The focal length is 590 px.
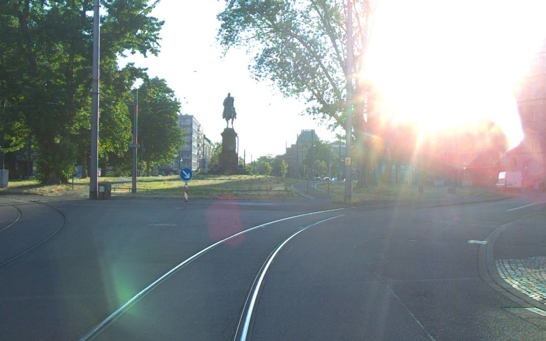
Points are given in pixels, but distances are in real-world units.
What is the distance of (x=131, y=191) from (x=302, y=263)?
34.6m

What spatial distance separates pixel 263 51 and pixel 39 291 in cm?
3593

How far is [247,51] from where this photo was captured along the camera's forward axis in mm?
42872

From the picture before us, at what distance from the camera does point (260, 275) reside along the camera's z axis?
30.2ft

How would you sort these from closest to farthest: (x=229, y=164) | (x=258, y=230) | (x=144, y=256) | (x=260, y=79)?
(x=144, y=256) → (x=258, y=230) → (x=260, y=79) → (x=229, y=164)

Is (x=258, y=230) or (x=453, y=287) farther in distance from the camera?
(x=258, y=230)

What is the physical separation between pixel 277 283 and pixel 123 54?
3915cm

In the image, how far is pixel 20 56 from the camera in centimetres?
4615

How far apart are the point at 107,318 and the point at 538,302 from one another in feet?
17.8

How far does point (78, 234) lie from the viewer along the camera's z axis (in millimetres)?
14769

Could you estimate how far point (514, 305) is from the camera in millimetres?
7414

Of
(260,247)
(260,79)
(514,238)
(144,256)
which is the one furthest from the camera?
(260,79)

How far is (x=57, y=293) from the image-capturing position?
300 inches

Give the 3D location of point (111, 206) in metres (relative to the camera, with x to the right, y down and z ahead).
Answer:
(-7.34, 1.56, 26.91)

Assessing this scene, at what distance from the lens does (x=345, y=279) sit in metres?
8.88

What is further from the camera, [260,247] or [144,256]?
[260,247]

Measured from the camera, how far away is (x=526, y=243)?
14.7m

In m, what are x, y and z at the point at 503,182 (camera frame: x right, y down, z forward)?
(27.74, 1.41, 69.94)

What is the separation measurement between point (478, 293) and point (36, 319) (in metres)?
5.65

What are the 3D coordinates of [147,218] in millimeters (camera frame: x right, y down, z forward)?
(-4163, 1527, 19699)

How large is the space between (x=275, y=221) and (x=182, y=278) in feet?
37.7

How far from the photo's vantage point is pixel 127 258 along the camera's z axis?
10.6 m

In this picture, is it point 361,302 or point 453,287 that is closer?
point 361,302
